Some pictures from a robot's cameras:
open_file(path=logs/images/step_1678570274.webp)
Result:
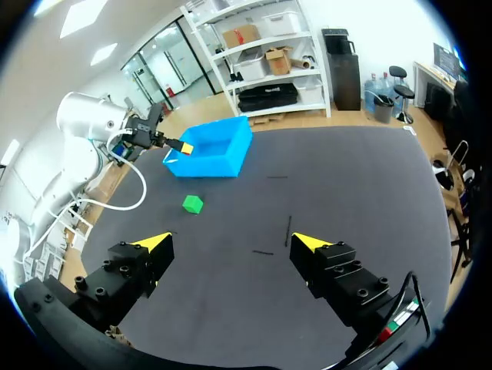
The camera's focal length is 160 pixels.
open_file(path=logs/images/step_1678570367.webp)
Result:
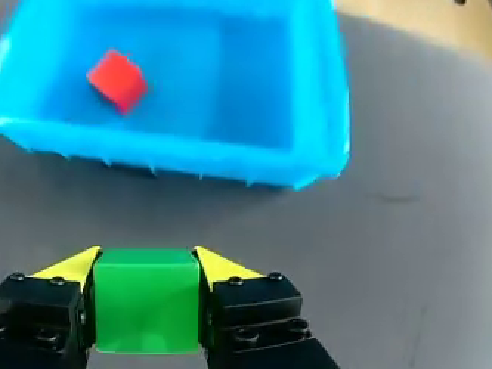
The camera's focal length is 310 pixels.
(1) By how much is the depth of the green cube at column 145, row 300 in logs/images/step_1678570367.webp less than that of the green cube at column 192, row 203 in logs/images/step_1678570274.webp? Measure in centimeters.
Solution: 26.1
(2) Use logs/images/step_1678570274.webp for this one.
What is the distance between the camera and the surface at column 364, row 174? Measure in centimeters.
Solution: 25.9
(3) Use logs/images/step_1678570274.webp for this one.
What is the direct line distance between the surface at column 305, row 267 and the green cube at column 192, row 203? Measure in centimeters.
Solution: 30.2
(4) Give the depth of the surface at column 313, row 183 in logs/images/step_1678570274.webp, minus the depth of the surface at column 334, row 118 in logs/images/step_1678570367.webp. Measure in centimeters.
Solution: 12.8
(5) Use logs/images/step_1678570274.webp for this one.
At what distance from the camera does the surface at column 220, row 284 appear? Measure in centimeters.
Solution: 23.9
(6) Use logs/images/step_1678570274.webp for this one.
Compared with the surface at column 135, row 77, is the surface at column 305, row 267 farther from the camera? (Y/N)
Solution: N
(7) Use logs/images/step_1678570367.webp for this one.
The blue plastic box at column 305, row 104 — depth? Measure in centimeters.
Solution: 22.1
